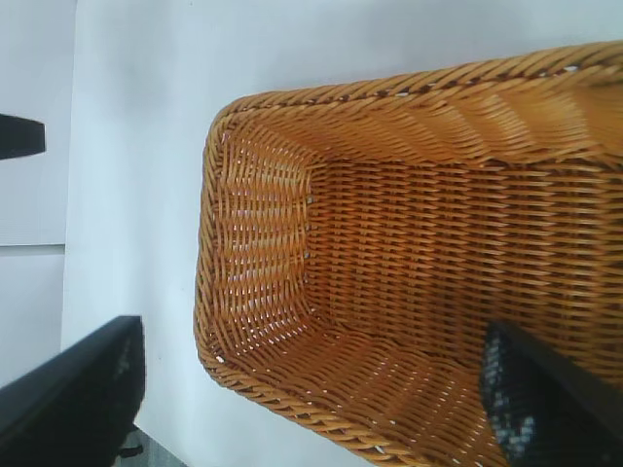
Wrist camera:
Would you say the surface at (130, 67) or the surface at (244, 197) is farther from the camera?
[a] the surface at (244, 197)
[b] the surface at (130, 67)
[b] the surface at (130, 67)
Would you say the surface at (94, 70) or the surface at (245, 204) is farther from the camera?
[a] the surface at (94, 70)
[b] the surface at (245, 204)
[a] the surface at (94, 70)
Would you say the surface at (408, 376) or the surface at (223, 337) is farther from the camera?
[a] the surface at (408, 376)
[b] the surface at (223, 337)
[b] the surface at (223, 337)
